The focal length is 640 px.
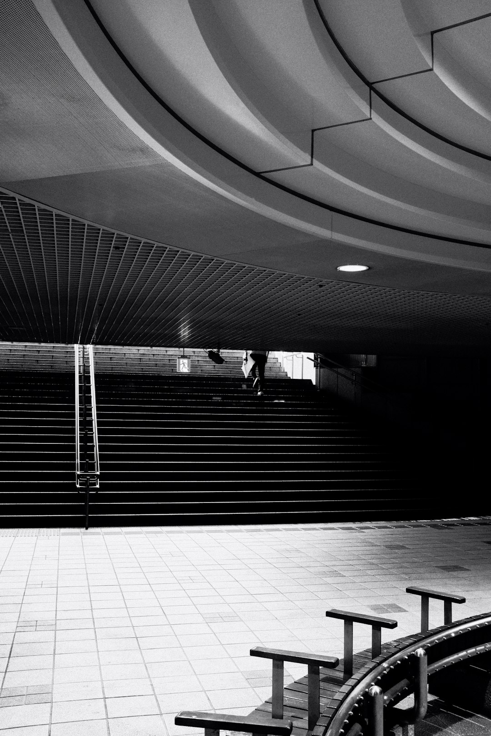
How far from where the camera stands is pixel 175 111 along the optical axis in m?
2.83

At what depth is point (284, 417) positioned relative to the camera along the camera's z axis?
1331cm

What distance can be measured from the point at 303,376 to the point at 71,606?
12495 mm

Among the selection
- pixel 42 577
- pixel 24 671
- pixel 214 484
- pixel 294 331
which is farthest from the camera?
pixel 214 484

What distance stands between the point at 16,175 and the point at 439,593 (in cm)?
306

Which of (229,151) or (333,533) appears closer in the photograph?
(229,151)

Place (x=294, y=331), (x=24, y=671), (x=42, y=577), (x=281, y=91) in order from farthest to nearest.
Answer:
(x=294, y=331) → (x=42, y=577) → (x=24, y=671) → (x=281, y=91)

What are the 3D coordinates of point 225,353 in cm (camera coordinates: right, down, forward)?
(-55, -41, 1788)

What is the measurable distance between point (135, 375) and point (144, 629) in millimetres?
10859

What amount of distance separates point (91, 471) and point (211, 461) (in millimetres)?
2280

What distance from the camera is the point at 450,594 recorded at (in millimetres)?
3541

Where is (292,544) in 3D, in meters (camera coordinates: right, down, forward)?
(0.60, 2.26, 8.25)

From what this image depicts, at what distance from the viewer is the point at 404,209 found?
13.3ft

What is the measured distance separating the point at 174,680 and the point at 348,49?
3.57 m

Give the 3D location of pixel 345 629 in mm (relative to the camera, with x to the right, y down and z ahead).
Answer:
(473, 1244, 3053)

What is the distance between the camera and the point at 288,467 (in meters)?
11.2

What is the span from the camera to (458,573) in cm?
676

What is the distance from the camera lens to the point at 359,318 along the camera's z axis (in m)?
7.20

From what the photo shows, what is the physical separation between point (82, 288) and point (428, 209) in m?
2.99

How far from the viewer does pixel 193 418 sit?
1272 centimetres

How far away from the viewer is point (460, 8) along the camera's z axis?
2381 mm

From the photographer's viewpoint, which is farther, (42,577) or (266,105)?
(42,577)

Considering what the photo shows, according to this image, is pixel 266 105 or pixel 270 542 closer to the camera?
pixel 266 105
